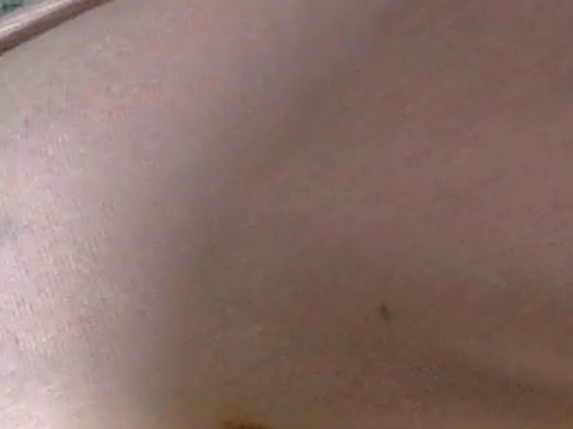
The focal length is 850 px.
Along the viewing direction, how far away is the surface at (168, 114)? About 9.5 centimetres
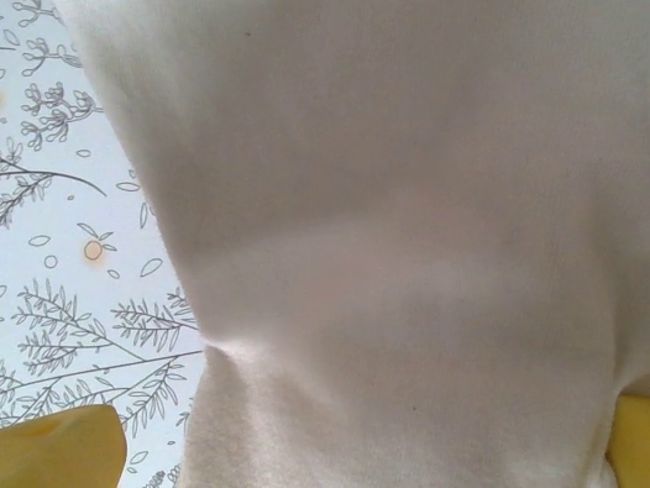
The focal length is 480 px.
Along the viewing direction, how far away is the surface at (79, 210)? About 21.1 centimetres
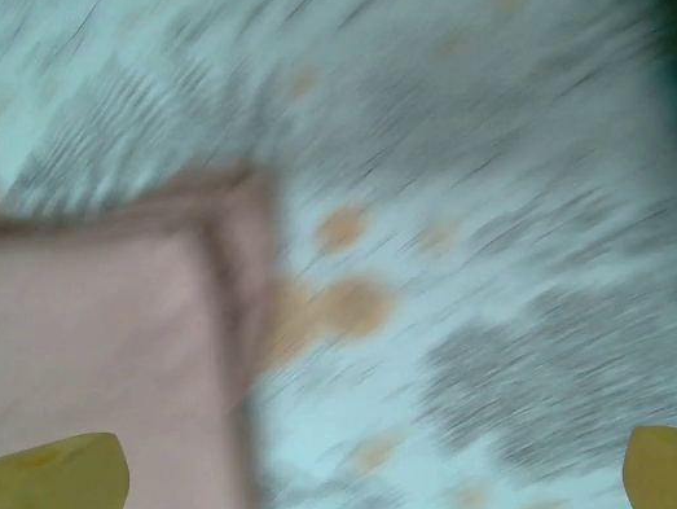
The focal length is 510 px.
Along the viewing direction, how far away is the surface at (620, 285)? About 21.7 centimetres
